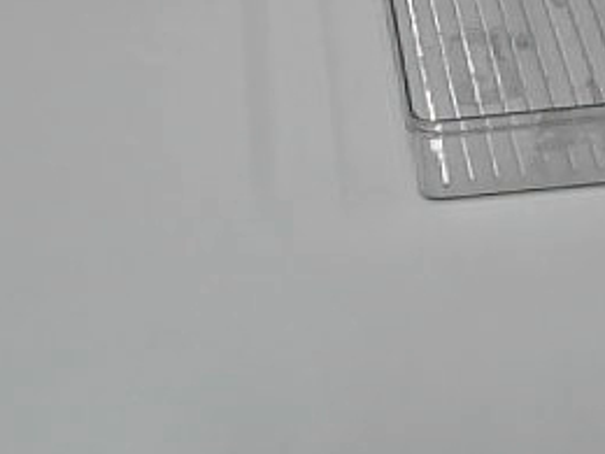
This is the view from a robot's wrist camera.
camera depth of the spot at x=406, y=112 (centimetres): 46
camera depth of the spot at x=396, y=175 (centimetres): 49
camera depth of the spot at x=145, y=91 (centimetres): 53
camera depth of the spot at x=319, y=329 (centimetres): 44
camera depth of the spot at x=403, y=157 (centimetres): 50
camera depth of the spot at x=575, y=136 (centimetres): 46
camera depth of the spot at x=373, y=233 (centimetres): 47
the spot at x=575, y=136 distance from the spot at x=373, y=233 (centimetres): 9
